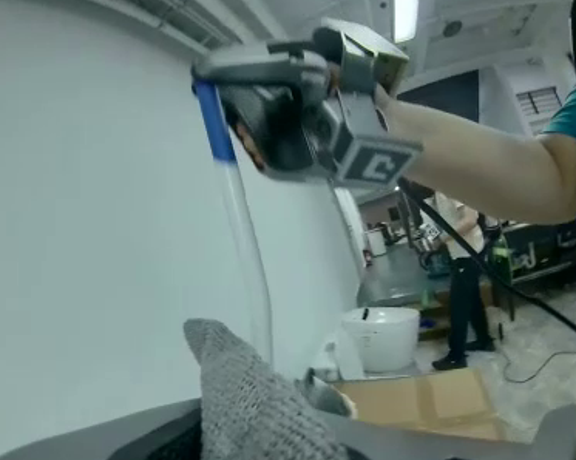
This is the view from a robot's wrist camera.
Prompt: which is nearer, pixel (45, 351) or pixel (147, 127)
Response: Pixel (45, 351).

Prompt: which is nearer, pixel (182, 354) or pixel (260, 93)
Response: Pixel (260, 93).

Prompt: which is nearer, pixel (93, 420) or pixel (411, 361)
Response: Pixel (93, 420).

